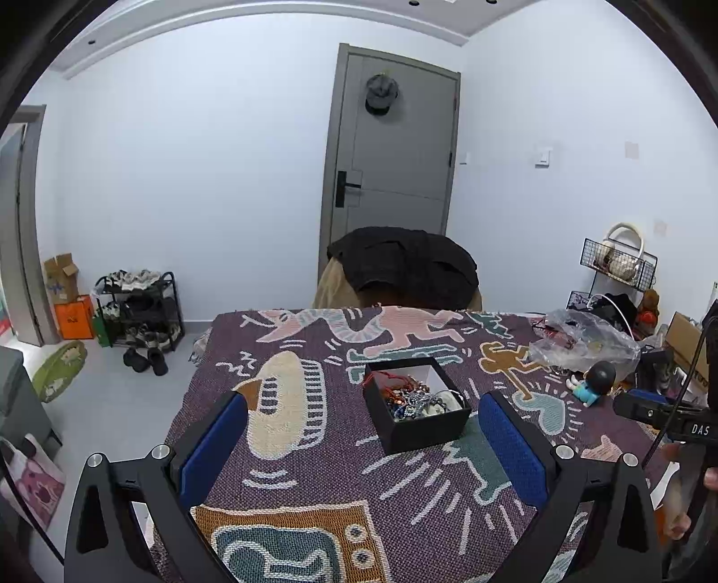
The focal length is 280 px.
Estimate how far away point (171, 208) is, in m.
1.38
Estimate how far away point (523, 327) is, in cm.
64.2
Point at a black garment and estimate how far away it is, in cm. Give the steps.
Pixel: (425, 266)
Edges: (327, 248), (477, 281)
Span in the image = sqrt((477 - 327)^2 + (281 - 248)^2) = 154 px
Actual span: about 49.1 cm
Distance from the camera = focal length * actual span / span in the image = 280 * 49.1 / 154 = 89.3 cm
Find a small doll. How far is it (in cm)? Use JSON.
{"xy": [592, 387], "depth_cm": 35.6}
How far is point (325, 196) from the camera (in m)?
1.61
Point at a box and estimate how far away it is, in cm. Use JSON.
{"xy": [425, 432], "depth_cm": 29.2}
